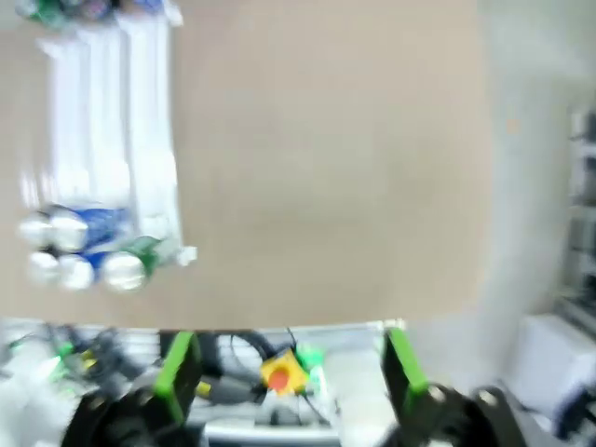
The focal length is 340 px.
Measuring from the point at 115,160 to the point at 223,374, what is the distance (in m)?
0.505

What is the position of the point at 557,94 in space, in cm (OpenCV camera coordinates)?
(137.1, -72.7, 131.5)

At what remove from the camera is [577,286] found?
4.755ft

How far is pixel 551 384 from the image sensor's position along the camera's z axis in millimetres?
1243

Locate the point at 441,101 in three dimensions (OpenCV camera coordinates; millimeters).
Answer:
(218, -197, 460)

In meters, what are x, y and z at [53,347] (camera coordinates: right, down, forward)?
(-0.629, 0.298, 0.672)

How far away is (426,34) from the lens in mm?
433

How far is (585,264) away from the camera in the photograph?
56.28 inches

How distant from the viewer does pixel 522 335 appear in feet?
5.190

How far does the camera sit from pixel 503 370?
1.668m

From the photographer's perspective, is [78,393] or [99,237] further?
[78,393]

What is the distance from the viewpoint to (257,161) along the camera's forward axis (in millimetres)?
470

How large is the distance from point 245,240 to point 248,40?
293 millimetres

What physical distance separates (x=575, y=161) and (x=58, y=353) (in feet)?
7.786

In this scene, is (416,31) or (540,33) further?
(540,33)

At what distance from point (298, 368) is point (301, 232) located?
0.306 metres

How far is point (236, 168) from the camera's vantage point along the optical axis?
47.0 centimetres

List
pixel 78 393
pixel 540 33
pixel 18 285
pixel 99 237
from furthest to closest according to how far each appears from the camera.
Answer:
pixel 540 33 > pixel 78 393 > pixel 18 285 > pixel 99 237

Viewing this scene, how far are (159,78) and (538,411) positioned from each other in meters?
2.043

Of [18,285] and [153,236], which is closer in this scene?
[153,236]

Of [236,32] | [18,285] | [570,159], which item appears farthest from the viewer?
[570,159]

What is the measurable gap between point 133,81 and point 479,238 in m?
0.599

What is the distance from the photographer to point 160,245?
1.370 ft
